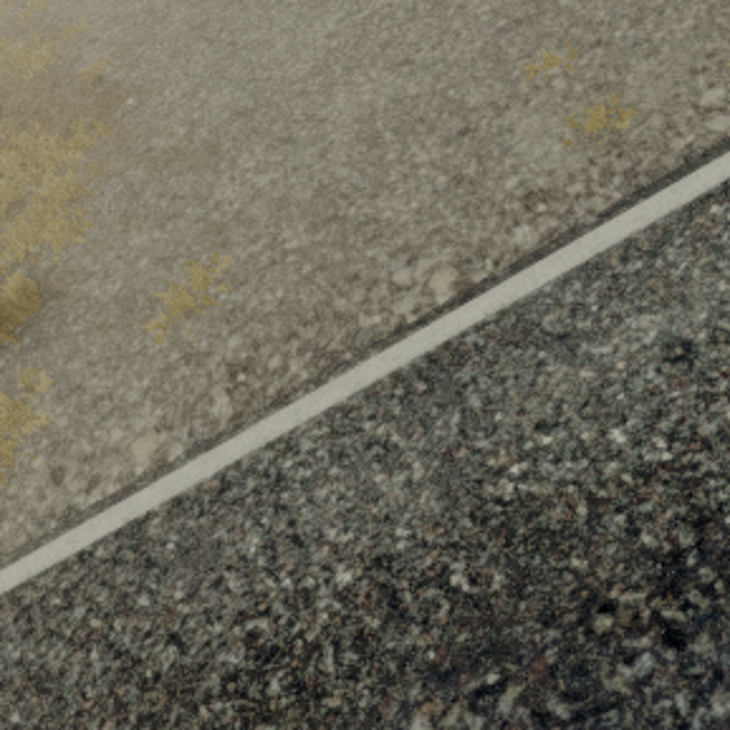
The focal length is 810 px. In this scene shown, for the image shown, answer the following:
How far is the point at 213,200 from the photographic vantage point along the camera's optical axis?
588 centimetres

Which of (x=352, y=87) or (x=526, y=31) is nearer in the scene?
(x=526, y=31)

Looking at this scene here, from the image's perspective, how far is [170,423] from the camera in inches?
192

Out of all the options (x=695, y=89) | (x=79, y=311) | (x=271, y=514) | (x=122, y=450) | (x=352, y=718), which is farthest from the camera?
(x=79, y=311)

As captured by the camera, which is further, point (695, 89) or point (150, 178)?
point (150, 178)

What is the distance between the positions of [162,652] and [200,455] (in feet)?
3.46

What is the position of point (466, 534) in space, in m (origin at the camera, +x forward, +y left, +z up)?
(3.45, -0.45, -0.73)

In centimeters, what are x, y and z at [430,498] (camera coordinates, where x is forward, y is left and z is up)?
(363, -31, -60)

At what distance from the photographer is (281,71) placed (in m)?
6.41

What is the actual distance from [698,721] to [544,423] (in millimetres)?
1357

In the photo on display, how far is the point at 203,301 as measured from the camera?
17.5ft

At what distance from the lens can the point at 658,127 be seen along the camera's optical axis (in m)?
4.43

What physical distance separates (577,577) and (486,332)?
4.47 ft

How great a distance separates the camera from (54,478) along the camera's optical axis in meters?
5.07

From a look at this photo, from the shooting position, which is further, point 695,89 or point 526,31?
point 526,31

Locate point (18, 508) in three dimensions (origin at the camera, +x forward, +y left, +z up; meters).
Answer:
(5.07, 2.05, -0.86)

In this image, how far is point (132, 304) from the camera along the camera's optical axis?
5663 mm

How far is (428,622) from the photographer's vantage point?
3312 mm

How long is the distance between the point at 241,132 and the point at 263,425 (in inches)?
110

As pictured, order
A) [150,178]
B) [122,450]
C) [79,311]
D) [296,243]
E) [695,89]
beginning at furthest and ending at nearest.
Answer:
[150,178] > [79,311] > [296,243] > [122,450] > [695,89]

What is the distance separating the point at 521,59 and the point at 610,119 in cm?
101

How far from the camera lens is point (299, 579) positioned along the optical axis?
371cm

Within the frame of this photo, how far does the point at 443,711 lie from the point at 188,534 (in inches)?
66.1
